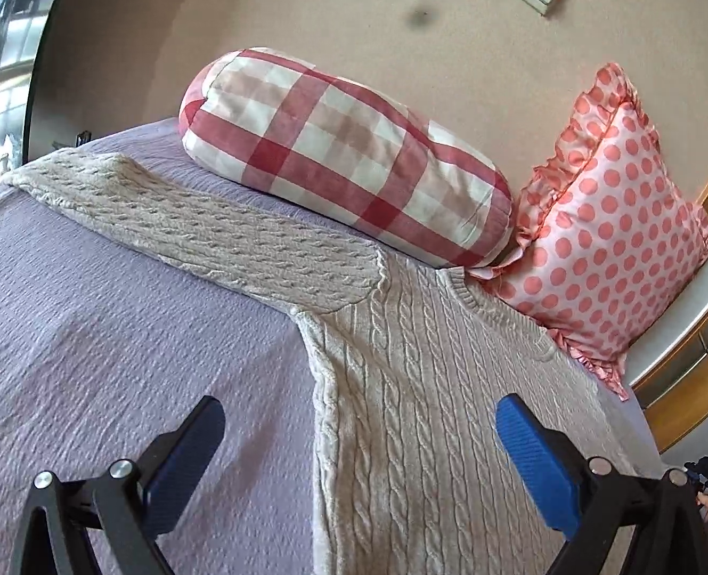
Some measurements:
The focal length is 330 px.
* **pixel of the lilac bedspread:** (97,360)
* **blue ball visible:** no
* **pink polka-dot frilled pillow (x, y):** (609,248)
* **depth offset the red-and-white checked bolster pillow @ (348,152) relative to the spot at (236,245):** 58 mm
